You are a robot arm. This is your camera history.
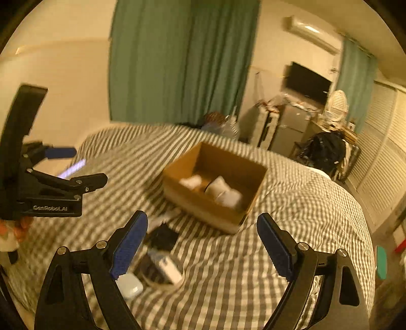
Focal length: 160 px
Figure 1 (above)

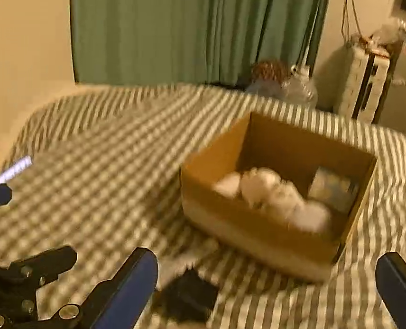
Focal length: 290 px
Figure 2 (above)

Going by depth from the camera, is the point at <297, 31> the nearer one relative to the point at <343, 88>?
no

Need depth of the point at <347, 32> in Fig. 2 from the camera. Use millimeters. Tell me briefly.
1922 millimeters.

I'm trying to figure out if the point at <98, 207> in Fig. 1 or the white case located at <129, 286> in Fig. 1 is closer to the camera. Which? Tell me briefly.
The white case located at <129, 286> in Fig. 1.

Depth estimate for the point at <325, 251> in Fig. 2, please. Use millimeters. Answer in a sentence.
The camera is 287 millimeters from the point at <325, 251> in Fig. 2.

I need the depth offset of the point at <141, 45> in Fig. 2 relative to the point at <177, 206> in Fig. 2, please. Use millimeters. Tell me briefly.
About 980 millimeters.

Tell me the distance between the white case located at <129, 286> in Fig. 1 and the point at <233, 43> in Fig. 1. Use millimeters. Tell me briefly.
Straight line: 2662 millimeters.

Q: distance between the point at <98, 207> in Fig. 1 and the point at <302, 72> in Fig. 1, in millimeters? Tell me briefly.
Approximately 2586 millimeters.

